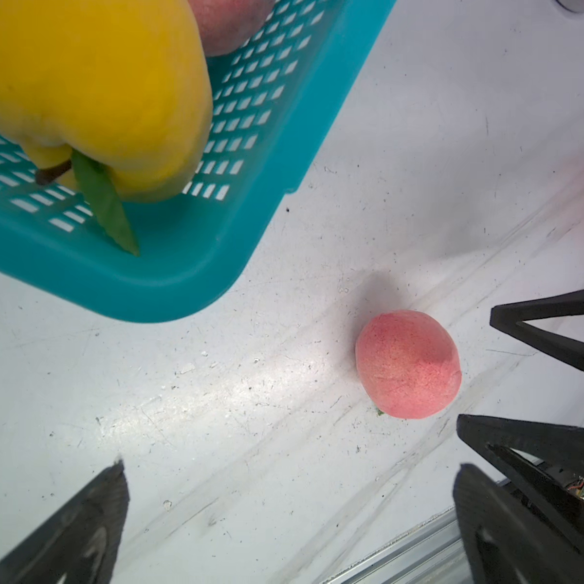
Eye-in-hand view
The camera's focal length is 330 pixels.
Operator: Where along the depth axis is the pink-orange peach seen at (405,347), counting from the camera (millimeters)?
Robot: about 222 millimeters
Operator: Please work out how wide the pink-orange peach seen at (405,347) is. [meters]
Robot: about 0.069 meters
